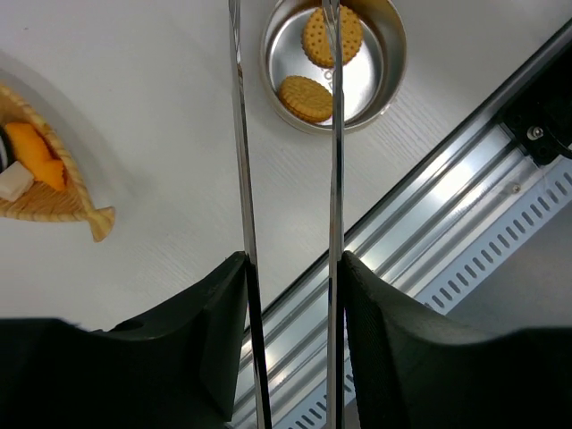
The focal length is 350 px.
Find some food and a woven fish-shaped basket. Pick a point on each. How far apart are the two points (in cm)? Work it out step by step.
Food: at (305, 97), depth: about 27.2 cm
Woven fish-shaped basket: at (42, 205), depth: about 28.7 cm
Difference across the image: about 23.3 cm
Depth difference = 28.7 - 27.2 = 1.5 cm
Straight-line distance = sqrt(difference across the image^2 + depth difference^2) = sqrt(23.3^2 + 1.5^2) = 23.3 cm
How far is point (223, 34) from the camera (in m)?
0.298
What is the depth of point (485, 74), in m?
0.317
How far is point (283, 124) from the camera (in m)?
0.315
